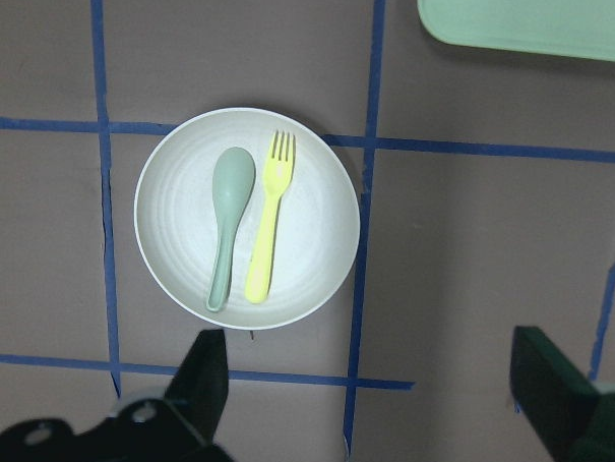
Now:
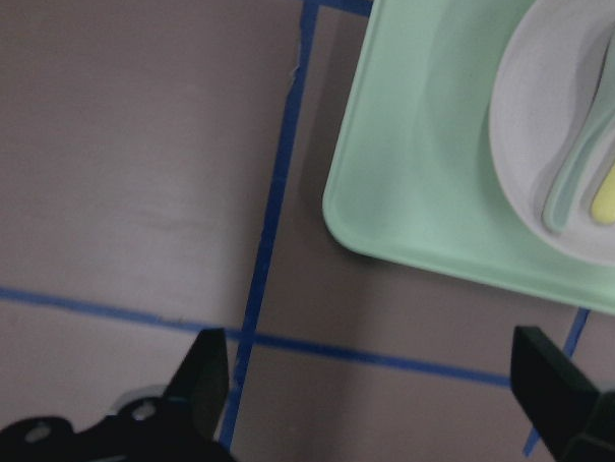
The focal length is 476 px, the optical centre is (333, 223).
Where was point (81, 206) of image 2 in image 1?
[235, 48]
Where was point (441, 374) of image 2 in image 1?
[536, 154]
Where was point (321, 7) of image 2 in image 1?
out of view
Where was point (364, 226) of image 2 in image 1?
[454, 28]
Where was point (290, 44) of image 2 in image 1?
out of view
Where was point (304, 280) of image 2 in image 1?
[411, 84]
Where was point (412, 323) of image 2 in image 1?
[504, 110]
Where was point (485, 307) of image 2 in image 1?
[565, 87]
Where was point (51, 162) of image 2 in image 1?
[210, 16]
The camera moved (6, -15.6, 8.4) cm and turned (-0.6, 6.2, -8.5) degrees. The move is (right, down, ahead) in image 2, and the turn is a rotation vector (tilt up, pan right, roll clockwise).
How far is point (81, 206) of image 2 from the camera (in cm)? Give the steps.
Match in image 1: (235, 48)
Lens distortion: small
With the camera's turn undone = (235, 48) rotated by (0.6, -6.2, 8.5) degrees = (208, 21)
Parallax in y = 21 - 206 = -185 px
Pixels from centre = 21 - 223 = -202 px
Depth = (focal length * move down - pixels from centre * move ahead) / parallax = (476 * (-15.6) - (-202) * 8.4) / (-185) = (-7425.6 - (-1696.8)) / (-185) = -5728.8 / (-185) = 31.0 cm
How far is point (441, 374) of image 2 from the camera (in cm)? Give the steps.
Match in image 1: (536, 154)
Lens distortion: small
With the camera's turn undone = (536, 154) rotated by (0.6, -6.2, 8.5) degrees = (486, 178)
Parallax in y = 178 - 374 = -196 px
Pixels from centre = 178 - 223 = -45 px
Depth = (focal length * move down - pixels from centre * move ahead) / parallax = (476 * (-15.6) - (-45) * 8.4) / (-196) = (-7425.6 - (-378)) / (-196) = -7047.6 / (-196) = 36.0 cm
